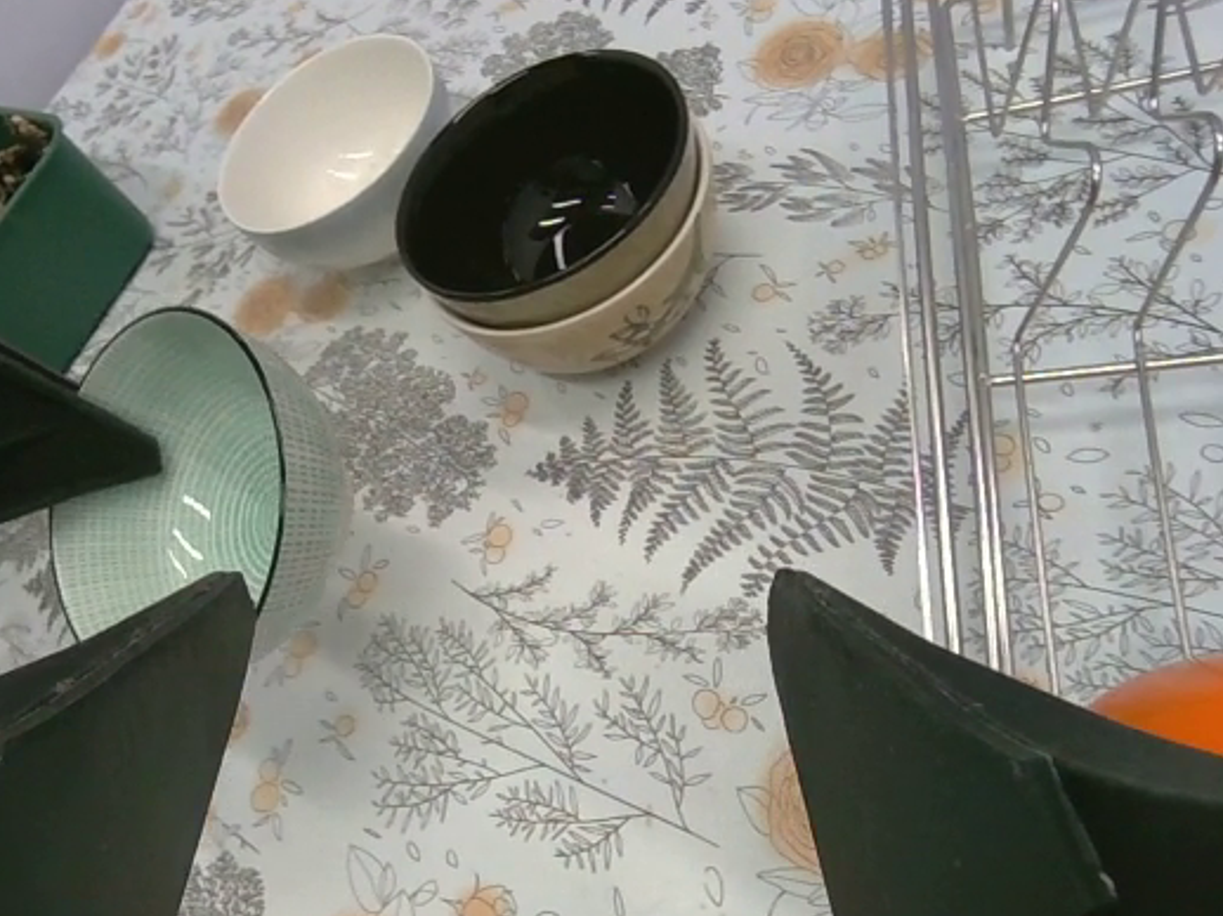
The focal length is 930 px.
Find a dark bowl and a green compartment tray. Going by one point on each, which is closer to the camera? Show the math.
Dark bowl: pixel (591, 123), depth ≈ 35.1 cm
Green compartment tray: pixel (34, 275), depth ≈ 50.6 cm
Comparison: 35.1 < 50.6
Closer: dark bowl
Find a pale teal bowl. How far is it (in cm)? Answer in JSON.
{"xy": [244, 499], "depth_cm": 30.9}
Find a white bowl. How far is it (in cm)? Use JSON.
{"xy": [317, 159], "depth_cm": 46.8}
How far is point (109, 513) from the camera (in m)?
0.303
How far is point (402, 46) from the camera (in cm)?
42.6
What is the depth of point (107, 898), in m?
0.098
